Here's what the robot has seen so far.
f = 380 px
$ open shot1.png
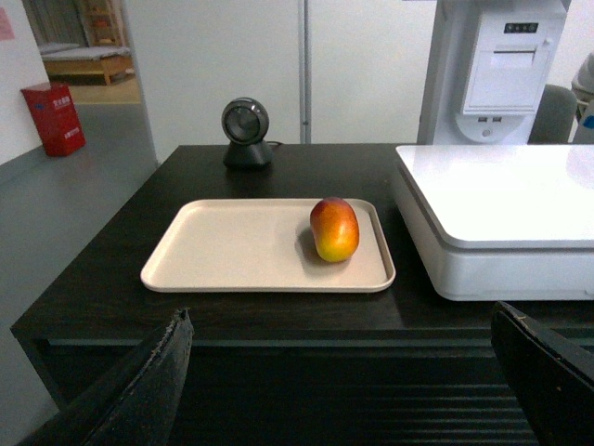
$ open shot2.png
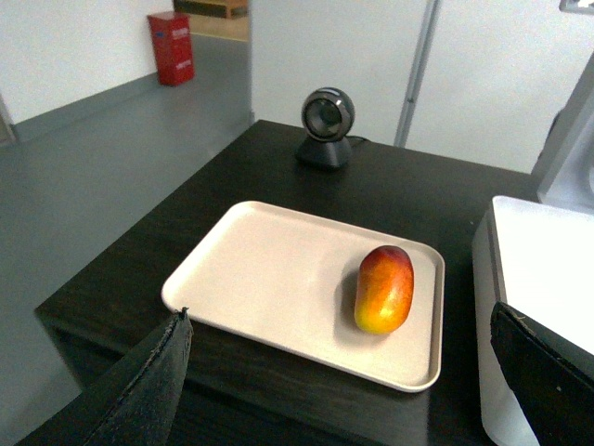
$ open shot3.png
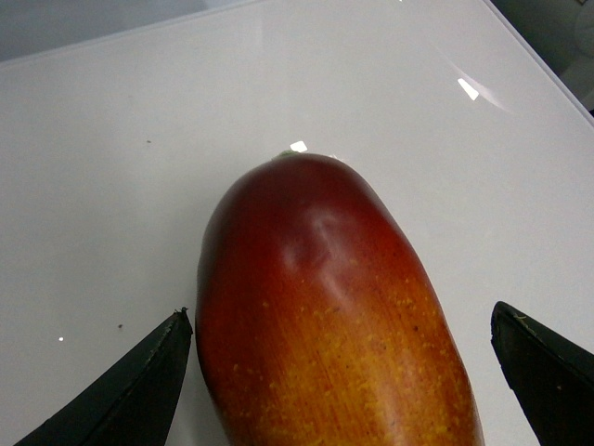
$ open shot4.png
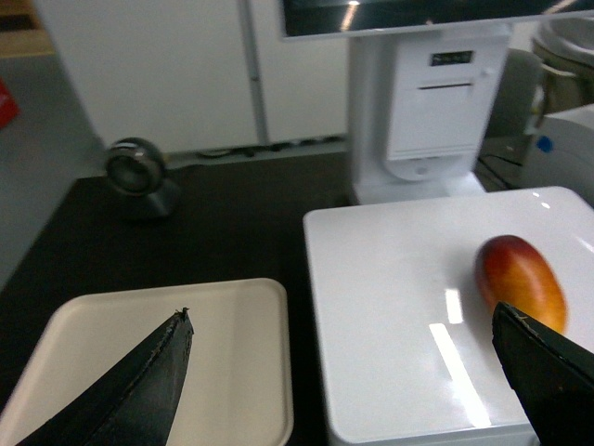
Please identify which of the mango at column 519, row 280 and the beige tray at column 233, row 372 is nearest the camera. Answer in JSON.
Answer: {"value": "mango"}
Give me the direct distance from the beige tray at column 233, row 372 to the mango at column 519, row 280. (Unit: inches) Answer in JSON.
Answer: {"value_in": 12.0}
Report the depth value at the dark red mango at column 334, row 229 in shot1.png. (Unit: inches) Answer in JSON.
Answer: {"value_in": 17.8}
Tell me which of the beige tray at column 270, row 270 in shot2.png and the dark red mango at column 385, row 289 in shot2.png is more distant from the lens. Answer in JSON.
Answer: {"value": "beige tray"}
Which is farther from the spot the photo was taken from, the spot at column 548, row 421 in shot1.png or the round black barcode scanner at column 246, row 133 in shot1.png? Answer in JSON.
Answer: {"value": "round black barcode scanner at column 246, row 133 in shot1.png"}
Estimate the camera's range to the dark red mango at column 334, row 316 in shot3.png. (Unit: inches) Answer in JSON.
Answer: {"value_in": 2.9}
